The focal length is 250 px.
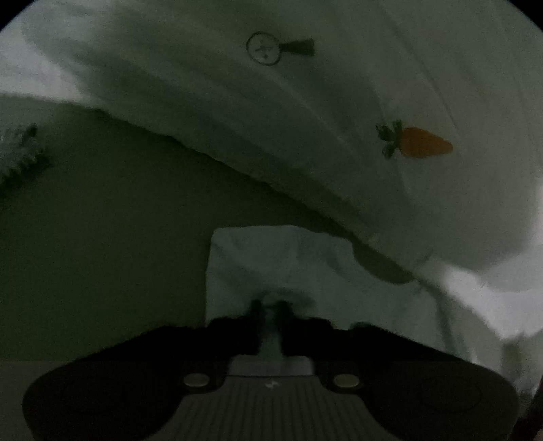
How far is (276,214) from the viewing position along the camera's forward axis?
257 mm

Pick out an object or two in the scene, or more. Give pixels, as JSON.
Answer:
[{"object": "pale shirt", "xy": [305, 271]}]

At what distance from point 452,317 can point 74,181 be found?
53.6cm

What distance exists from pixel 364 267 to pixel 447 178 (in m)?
0.140

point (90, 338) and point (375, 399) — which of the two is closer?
point (375, 399)

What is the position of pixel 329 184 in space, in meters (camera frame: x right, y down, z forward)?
(0.060, -0.064, 0.262)

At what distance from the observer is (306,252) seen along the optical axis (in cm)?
23.2

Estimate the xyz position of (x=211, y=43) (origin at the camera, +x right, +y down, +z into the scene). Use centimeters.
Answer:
(-5.6, -18.3, 17.2)

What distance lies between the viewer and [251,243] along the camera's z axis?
0.683ft

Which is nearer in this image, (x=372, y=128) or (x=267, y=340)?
(x=267, y=340)

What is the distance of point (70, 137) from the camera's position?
17.5 cm

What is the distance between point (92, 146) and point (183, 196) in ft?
0.372

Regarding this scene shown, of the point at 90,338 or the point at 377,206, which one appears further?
the point at 377,206

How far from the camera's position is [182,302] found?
0.516ft

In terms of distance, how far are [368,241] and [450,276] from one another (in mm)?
183

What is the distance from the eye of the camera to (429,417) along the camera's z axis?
0.130ft

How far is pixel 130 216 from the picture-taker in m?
0.172

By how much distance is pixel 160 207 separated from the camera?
0.192 m
